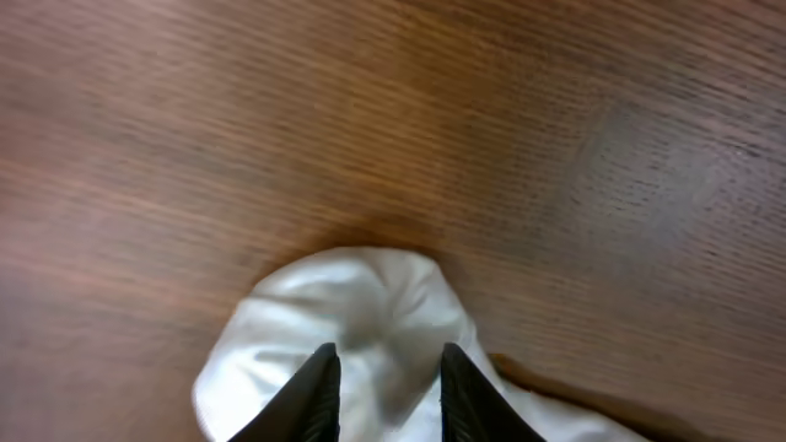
The in-plane displacement between the gripper axis and the white cloth near (364, 298) amounts to 0.7 centimeters to the left and 0.5 centimeters up.
Along the tool axis, the white cloth near (364, 298) sits beyond the tool tip by 1.9 centimeters.
